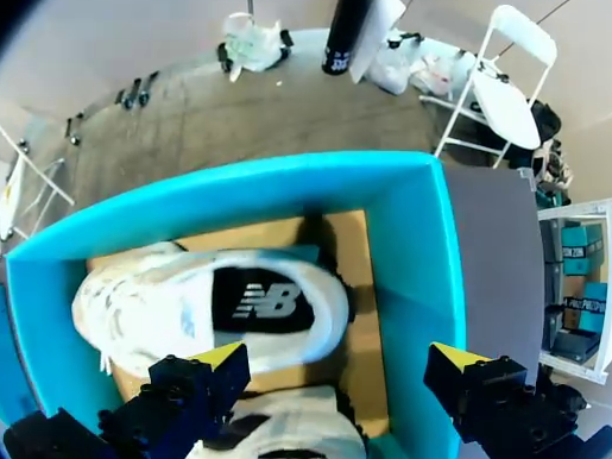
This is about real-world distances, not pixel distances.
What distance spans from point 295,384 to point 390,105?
129.9 centimetres

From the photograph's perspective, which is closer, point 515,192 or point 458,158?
point 515,192

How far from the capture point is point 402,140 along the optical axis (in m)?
1.113

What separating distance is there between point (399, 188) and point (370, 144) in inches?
40.27

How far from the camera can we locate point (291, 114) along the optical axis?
3.582ft

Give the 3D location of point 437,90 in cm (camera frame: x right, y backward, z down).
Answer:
(70.1, -111.3, -80.9)

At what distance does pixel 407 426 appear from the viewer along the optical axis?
0.598ft

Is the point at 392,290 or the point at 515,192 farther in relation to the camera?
the point at 515,192

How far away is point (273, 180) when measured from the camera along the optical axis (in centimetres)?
13.1

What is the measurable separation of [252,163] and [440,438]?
0.749 ft

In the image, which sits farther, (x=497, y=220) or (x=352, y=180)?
(x=497, y=220)

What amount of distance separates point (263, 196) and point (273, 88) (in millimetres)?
1188

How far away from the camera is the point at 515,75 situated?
3.561 ft

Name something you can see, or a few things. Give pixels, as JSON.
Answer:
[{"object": "dark insole", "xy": [264, 306]}]

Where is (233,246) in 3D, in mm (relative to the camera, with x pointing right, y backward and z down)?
(-73, -244, 16)

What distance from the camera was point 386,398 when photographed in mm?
234

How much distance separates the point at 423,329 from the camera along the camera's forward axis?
0.151 m

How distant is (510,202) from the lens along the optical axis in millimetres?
283
